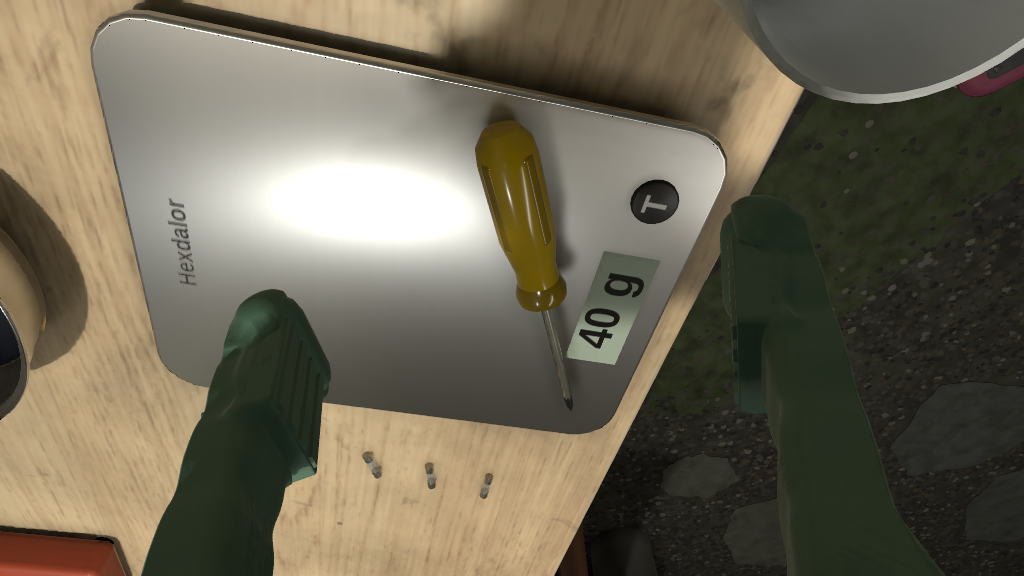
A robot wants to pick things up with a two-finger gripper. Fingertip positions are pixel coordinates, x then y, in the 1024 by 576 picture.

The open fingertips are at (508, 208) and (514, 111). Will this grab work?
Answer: No

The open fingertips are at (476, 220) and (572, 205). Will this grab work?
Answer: Yes

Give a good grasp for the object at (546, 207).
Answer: [[466, 223], [582, 200]]

